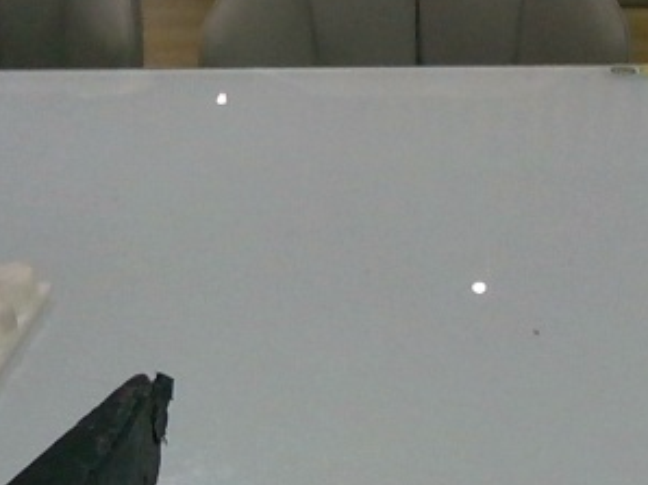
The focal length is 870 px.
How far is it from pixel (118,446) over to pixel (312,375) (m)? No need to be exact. 0.41 m.
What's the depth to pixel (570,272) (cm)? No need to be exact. 56 cm.
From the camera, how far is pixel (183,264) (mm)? 603 mm.
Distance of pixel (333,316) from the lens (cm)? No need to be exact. 55 cm.
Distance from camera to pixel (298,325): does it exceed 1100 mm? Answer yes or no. No.
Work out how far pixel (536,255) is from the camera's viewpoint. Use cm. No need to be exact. 58 cm.
